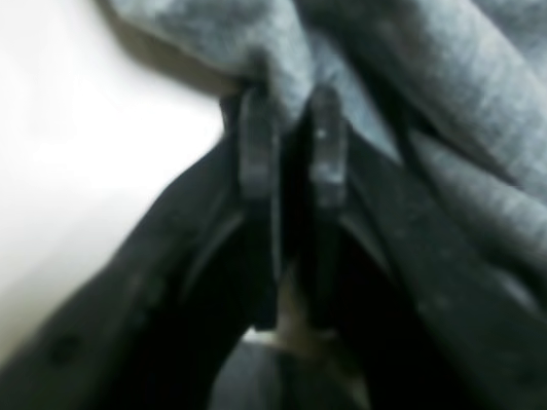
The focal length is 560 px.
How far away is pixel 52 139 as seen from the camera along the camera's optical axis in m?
0.111

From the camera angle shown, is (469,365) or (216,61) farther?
(216,61)

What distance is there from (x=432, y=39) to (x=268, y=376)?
7.2cm

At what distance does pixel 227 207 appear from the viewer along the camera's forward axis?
8.7cm

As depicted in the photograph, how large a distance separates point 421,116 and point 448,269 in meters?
0.051

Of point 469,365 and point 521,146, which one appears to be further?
point 521,146

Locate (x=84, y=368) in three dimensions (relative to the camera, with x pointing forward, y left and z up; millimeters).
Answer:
(61, 20, -17)

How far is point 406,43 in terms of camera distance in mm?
105

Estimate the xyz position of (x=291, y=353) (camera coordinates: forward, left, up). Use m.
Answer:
(0.113, -0.004, -0.029)

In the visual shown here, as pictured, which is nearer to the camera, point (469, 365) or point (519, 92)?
point (469, 365)

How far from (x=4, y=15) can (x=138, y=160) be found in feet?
0.126

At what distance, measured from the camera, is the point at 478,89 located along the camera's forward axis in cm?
10.4

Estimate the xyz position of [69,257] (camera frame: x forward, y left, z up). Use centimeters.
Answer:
(11.2, 4.0, -1.0)

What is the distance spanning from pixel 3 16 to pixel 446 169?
93 mm

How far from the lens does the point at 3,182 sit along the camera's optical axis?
11.0 centimetres

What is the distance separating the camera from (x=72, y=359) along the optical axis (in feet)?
0.206

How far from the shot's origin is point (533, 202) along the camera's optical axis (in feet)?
0.359

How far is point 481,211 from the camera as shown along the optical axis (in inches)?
4.35

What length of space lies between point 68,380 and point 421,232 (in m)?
0.048

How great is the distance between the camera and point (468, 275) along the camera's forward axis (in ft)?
0.231

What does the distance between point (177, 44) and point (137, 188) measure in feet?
0.098
